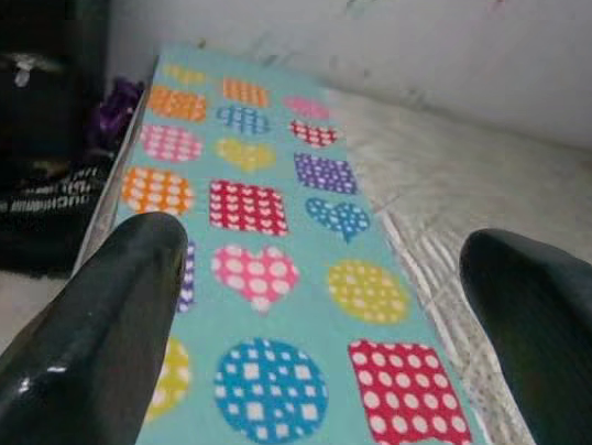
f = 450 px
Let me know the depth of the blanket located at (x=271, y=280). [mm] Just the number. 643
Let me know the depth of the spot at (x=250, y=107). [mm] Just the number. 1084
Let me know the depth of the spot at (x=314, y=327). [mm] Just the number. 594
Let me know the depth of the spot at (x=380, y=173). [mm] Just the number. 1024
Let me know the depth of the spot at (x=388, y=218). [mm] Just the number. 875
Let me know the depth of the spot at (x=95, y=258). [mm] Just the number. 78
